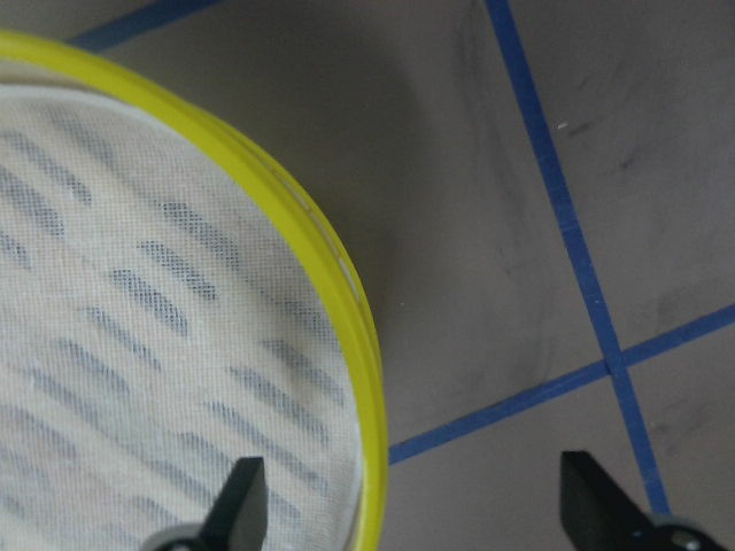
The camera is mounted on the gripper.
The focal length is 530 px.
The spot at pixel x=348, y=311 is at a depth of 0.134 m.
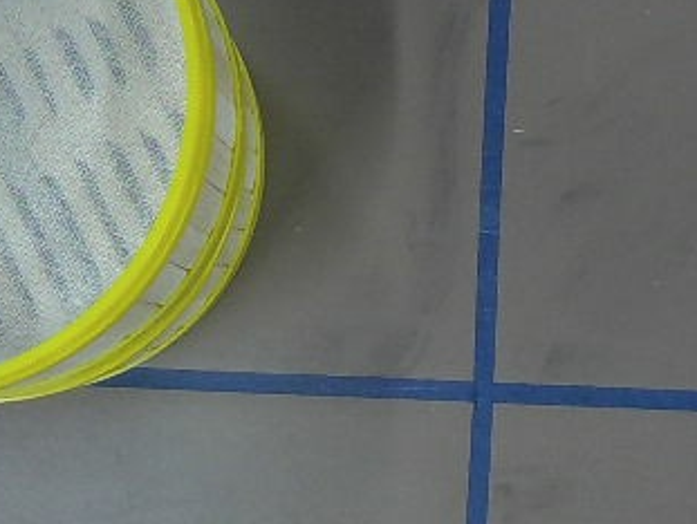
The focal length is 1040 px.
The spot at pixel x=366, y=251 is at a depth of 0.494 m.
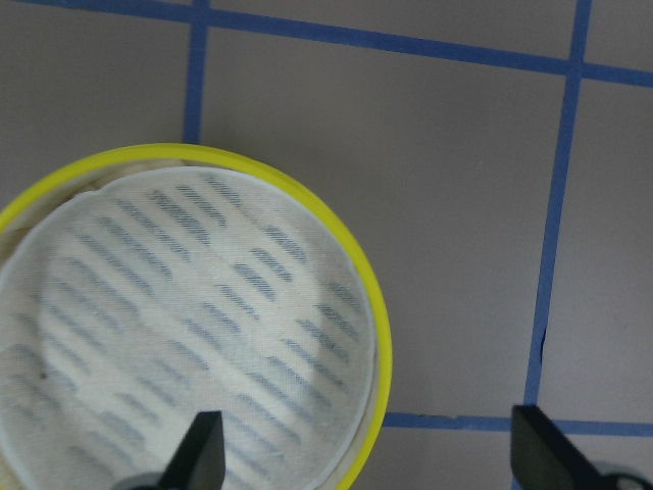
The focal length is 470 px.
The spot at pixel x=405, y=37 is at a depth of 0.287 m.
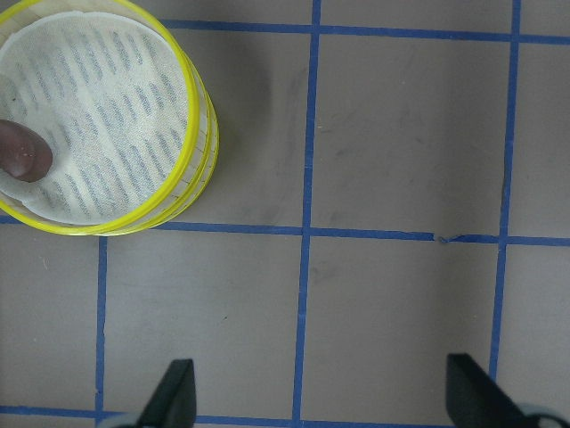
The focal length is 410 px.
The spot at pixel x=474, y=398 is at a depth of 0.123 m.
